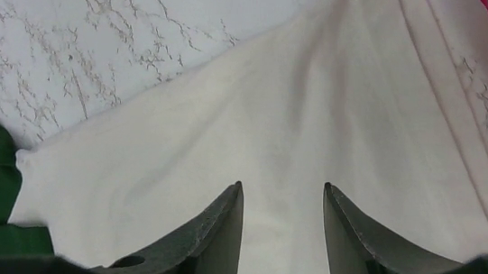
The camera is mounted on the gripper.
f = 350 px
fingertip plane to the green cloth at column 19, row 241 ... 8 cm.
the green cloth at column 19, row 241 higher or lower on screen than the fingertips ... Lower.
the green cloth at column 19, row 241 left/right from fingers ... 27 cm left.
